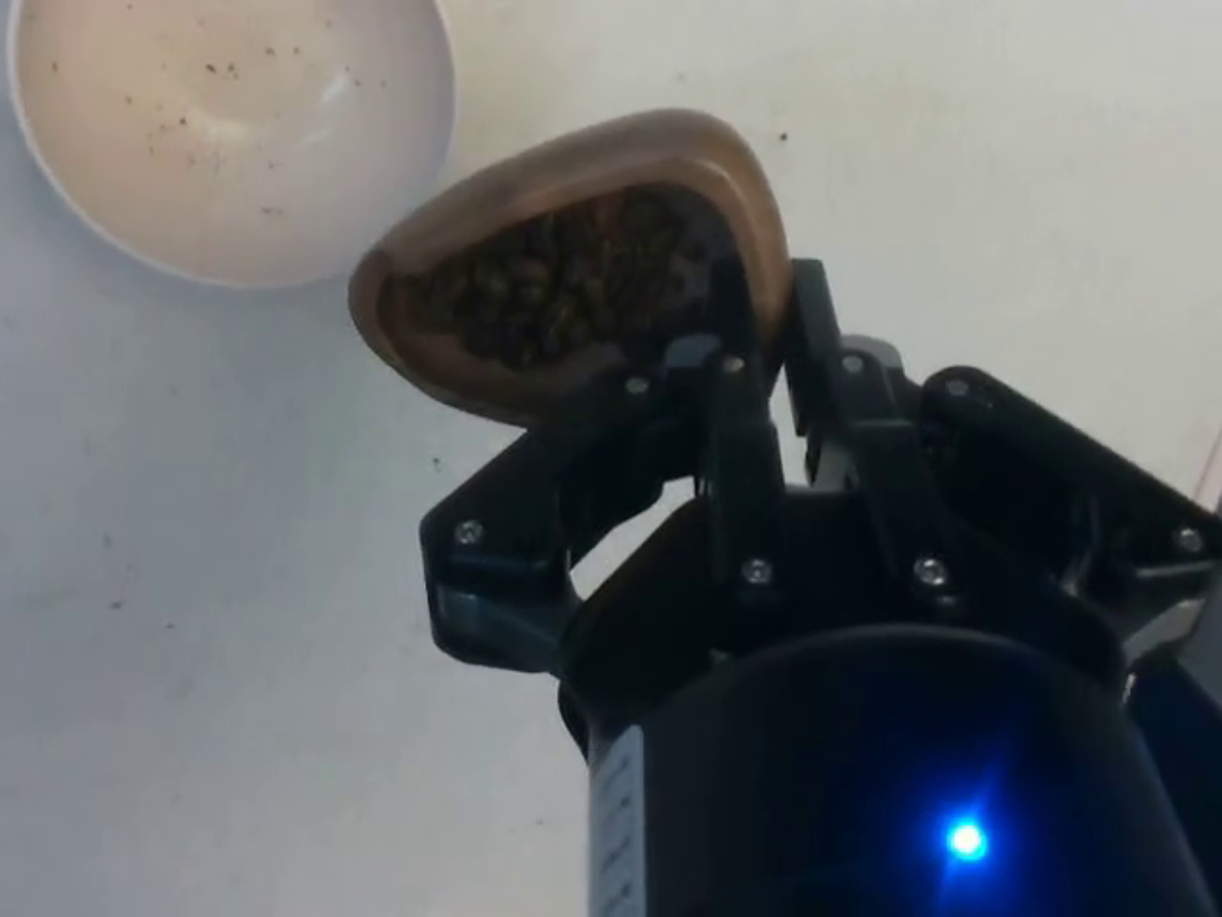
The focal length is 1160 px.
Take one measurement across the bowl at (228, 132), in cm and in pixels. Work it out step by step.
True size ≈ 11.4 cm
Edge pixels: (27, 144), (447, 144)
Size in the image = 447 − 27 = 420 px
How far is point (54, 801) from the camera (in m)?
0.524
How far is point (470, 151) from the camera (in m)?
0.405
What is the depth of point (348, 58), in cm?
37.3
